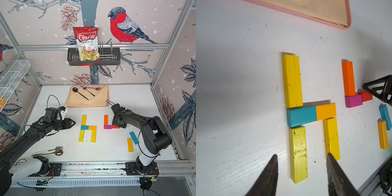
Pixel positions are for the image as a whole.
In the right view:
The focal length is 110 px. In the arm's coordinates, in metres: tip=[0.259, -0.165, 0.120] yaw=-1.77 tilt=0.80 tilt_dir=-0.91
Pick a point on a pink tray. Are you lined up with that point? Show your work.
Pink tray: at (348, 16)
Where the gripper would land if it went straight down: (265, 134)
Offset right in the image ≈ 0.217 m
Offset up in the image ≈ 0.283 m
Image right, in the arm's axes = (cos(yaw), sin(yaw)) = (cos(-1.77), sin(-1.77)) = (-0.198, -0.980)
Image up, in the arm's axes = (-sin(yaw), cos(yaw)) = (0.980, -0.198)
Move = offset right · image right + offset up · image up = 0.217 · (-0.198, -0.980) + 0.283 · (0.980, -0.198) = (0.234, -0.269) m
New position = tip + move = (0.259, -0.165) + (0.234, -0.269) = (0.493, -0.434) m
Distance to move = √(0.234² + (-0.269)²) = 0.357 m
Lined up (within 0.02 m)? 0.357 ≥ 0.02, so no
